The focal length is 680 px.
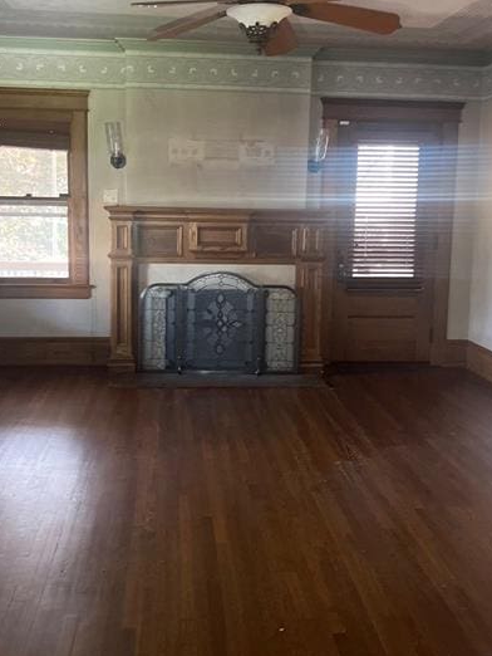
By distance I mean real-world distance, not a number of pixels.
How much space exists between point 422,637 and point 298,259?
3.76m

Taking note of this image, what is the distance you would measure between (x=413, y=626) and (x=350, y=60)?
15.8ft

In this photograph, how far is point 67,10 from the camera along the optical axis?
4781mm

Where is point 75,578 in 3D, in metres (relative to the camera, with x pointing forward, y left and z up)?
(2.76, 0.68, -1.00)

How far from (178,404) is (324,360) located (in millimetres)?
1719

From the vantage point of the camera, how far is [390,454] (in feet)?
13.8

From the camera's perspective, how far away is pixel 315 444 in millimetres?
4358

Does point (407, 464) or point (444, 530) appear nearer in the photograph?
point (444, 530)

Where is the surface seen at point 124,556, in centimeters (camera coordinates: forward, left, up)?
(295, 52, -97)

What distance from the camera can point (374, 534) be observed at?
320 cm

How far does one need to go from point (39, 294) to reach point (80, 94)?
177 centimetres

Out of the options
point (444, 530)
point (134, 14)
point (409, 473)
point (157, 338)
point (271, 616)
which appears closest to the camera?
point (271, 616)

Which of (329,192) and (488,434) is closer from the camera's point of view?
(488,434)

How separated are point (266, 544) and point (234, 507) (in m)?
0.39

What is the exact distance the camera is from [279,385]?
5.59 meters

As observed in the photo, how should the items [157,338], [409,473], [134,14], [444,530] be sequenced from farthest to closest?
[157,338], [134,14], [409,473], [444,530]

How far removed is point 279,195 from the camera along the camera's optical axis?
586 cm

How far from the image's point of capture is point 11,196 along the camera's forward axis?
5.88 m

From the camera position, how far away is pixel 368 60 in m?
5.91

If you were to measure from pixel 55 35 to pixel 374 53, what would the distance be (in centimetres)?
270

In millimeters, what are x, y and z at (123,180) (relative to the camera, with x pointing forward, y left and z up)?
(5855, 1065, 1284)

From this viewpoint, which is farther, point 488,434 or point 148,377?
point 148,377

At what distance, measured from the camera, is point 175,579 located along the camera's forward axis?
278cm
